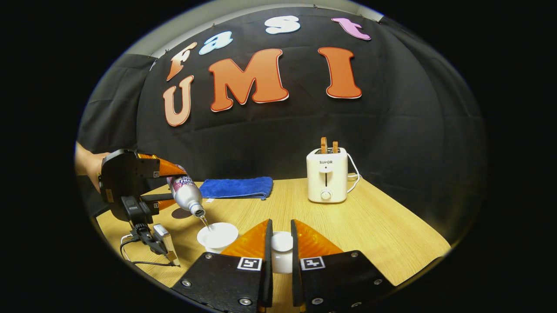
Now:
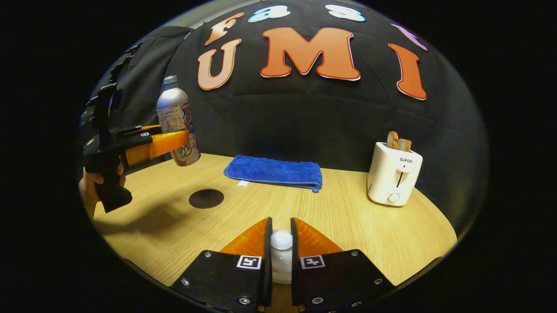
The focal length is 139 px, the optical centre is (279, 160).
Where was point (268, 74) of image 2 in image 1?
[217, 108]
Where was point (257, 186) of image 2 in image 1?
[220, 201]
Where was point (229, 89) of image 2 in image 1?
[191, 124]
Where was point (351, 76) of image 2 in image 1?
[281, 96]
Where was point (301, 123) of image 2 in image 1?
[248, 145]
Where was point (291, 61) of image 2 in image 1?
[232, 94]
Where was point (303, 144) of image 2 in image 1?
[254, 163]
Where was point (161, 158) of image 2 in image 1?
[148, 188]
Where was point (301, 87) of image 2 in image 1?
[243, 116]
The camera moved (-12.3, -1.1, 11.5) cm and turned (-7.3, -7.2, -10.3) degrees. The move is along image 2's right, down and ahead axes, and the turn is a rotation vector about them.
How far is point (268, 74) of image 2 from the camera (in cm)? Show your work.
In image 1: (217, 108)
Lens distortion: too large to triangulate
Depth by eye ≈ 44.9 cm
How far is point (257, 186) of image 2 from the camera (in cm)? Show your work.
In image 1: (220, 201)
Lens distortion: too large to triangulate
Depth by eye ≈ 41.1 cm
